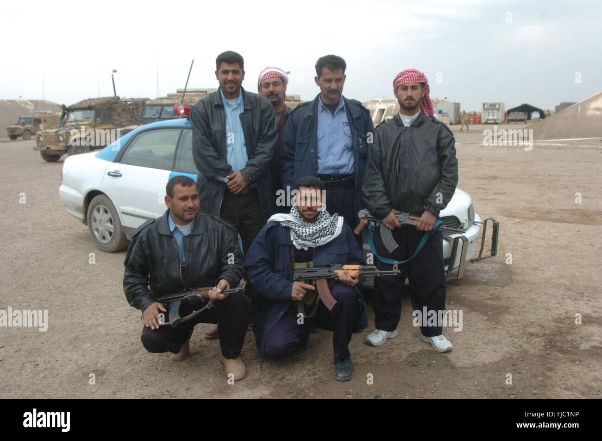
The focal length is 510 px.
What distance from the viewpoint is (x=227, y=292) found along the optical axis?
301 centimetres

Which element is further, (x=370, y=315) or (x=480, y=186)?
(x=480, y=186)

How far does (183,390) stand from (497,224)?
9.29ft

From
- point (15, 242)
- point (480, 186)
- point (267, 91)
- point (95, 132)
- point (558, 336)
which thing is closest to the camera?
point (558, 336)

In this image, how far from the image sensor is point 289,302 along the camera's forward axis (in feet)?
10.6

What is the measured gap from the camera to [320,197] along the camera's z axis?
3219 mm

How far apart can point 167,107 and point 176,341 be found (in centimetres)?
1335

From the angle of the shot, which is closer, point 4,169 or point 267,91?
point 267,91

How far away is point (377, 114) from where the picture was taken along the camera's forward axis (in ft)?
68.2

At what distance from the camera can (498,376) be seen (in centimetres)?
301

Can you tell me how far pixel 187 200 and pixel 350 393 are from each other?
4.84ft

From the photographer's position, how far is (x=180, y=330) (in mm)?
3139

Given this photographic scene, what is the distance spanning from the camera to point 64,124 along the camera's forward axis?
62.7ft

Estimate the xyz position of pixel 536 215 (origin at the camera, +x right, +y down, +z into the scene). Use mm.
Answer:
(3433, -74, 7383)

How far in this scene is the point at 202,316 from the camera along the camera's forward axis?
10.4ft

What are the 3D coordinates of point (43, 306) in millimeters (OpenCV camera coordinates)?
(-2173, 724, 4285)

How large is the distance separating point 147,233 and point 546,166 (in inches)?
485

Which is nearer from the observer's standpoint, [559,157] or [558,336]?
[558,336]

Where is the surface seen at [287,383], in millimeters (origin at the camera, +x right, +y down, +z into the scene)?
(-81, 966, 3016)

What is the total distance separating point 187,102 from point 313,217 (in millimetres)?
13909

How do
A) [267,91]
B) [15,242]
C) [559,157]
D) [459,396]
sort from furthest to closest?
[559,157]
[15,242]
[267,91]
[459,396]

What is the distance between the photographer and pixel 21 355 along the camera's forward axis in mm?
3436

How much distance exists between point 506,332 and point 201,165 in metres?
2.47
